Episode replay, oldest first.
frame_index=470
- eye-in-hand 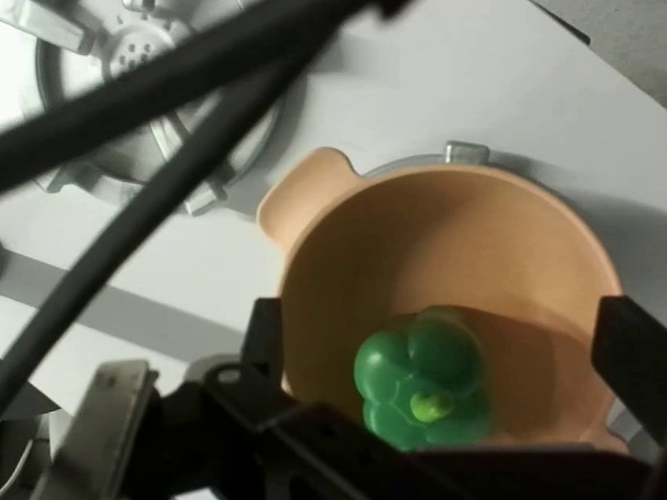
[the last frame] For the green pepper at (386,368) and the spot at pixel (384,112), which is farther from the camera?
I think the spot at pixel (384,112).
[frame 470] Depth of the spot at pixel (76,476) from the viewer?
Close to 85 millimeters.
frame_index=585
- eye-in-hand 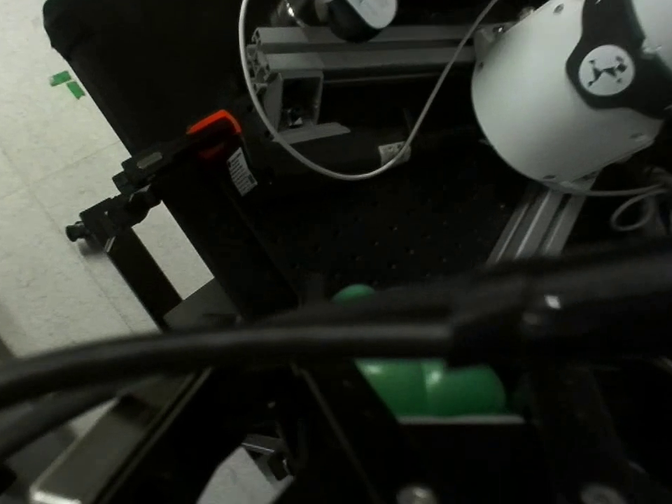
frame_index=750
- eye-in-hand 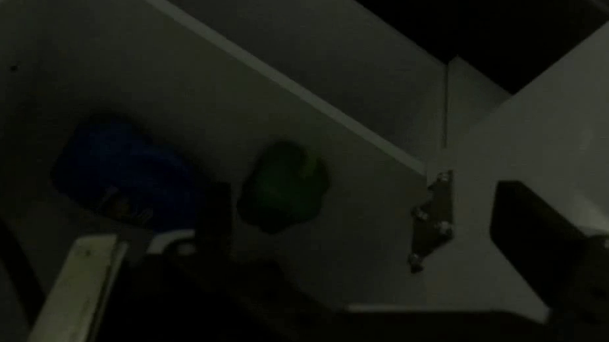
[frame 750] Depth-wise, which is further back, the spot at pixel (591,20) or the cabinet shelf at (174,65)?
Farther: the spot at pixel (591,20)
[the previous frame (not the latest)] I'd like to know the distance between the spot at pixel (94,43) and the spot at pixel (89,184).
Roughly 790 millimeters in a straight line.
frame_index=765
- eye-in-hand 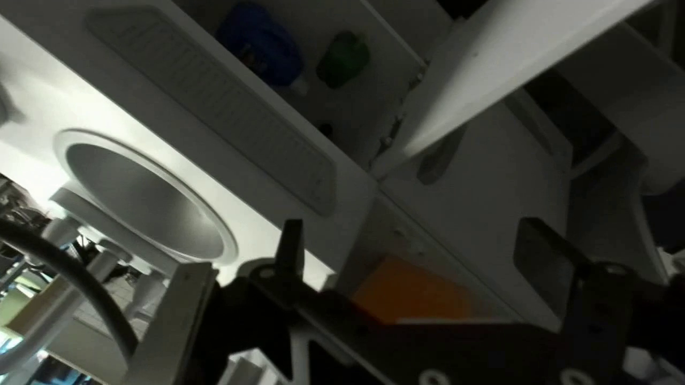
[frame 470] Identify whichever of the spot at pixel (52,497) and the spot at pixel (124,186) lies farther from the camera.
The spot at pixel (124,186) is the farther one.
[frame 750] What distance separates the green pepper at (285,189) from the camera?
Maybe 285 millimeters.
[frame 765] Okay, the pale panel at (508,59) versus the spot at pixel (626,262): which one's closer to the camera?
The pale panel at (508,59) sits closer.
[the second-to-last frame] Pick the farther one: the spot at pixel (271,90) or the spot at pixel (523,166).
The spot at pixel (271,90) sits farther back.
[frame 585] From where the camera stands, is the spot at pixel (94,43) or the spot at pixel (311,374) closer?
The closer one is the spot at pixel (311,374).
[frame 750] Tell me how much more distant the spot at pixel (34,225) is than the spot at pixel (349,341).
I'd say 316 millimeters.
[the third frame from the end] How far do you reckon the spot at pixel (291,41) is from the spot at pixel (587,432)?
~385 millimeters
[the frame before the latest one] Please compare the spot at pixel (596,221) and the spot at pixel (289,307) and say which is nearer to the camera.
Closer: the spot at pixel (289,307)
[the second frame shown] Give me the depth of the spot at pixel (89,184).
Close to 1100 millimeters.
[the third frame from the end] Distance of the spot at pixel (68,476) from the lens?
About 76 millimeters.
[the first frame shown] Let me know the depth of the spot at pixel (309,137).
Somewhere near 270 millimeters.
